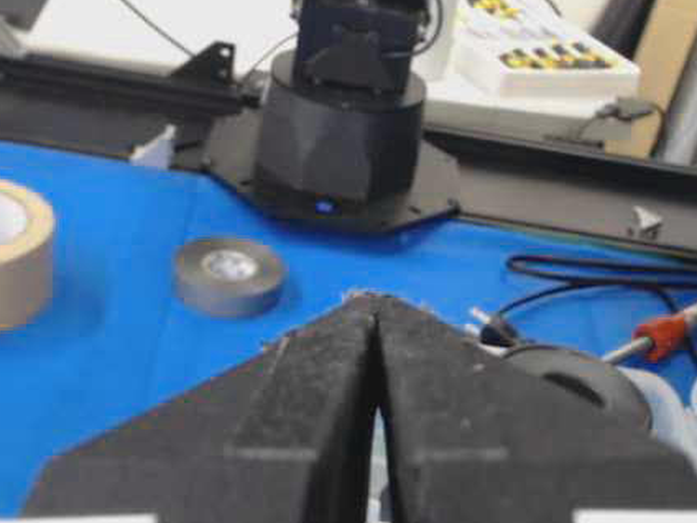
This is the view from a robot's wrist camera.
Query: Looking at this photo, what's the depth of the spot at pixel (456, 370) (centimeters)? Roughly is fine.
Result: 12cm or so.
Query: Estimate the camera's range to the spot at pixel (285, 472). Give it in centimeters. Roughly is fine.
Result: 9cm.
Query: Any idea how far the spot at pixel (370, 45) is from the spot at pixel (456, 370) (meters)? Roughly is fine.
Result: About 0.62m apart.
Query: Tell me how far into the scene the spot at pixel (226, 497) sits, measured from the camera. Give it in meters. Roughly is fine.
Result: Close to 0.08m.
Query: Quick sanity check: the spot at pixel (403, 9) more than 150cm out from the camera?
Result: Nope
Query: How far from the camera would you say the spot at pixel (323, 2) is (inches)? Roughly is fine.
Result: I'd estimate 28in.
